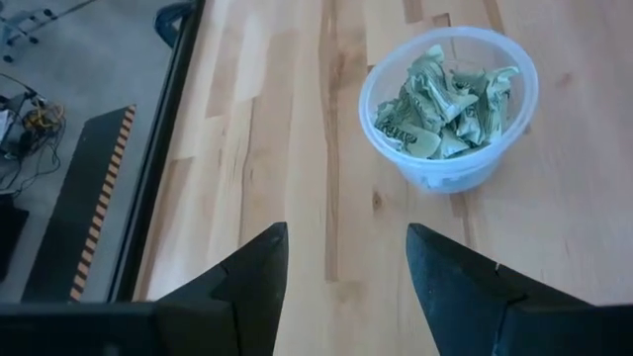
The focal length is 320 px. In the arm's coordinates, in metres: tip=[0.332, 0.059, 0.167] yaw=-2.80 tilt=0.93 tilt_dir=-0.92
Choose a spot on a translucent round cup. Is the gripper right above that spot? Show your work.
Translucent round cup: at (450, 109)
Where the gripper would land: (417, 305)
Offset right in the image ~ 0.047 m
Offset up in the image ~ 0.098 m
Image right, in the arm's axes = (cos(yaw), sin(yaw)) = (cos(-2.80), sin(-2.80)) = (-0.942, -0.335)
Image up, in the arm's axes = (-sin(yaw), cos(yaw)) = (0.335, -0.942)
Move = offset right * image right + offset up * image up = 0.047 * (-0.942, -0.335) + 0.098 * (0.335, -0.942) = (-0.011, -0.108) m
Target = tip + move = (0.332, 0.059) + (-0.011, -0.108) = (0.321, -0.049) m
Length of the move = sqrt((-0.011)**2 + (-0.108)**2) = 0.109 m
Lined up (within 0.02 m)? 0.109 >= 0.02, so no
